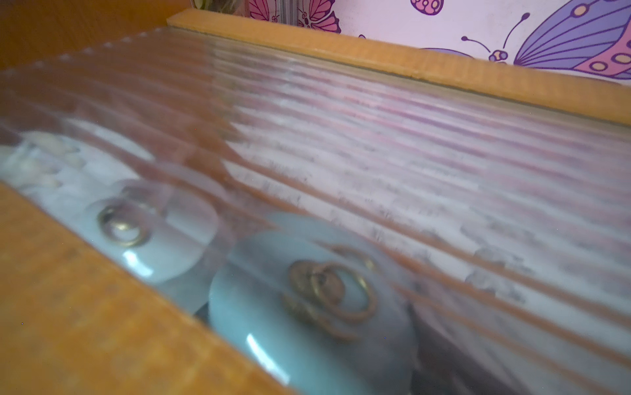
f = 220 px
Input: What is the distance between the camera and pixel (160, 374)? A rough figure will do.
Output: 2 inches.
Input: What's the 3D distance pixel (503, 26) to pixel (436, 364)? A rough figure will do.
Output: 15 inches.
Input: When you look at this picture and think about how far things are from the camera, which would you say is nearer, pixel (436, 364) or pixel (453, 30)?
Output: Pixel (436, 364).
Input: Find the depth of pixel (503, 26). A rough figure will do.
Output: 11 inches.
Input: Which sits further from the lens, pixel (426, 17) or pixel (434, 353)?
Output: Pixel (426, 17).
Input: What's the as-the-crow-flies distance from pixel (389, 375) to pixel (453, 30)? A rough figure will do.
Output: 17 inches.
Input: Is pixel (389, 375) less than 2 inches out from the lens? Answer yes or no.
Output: No.
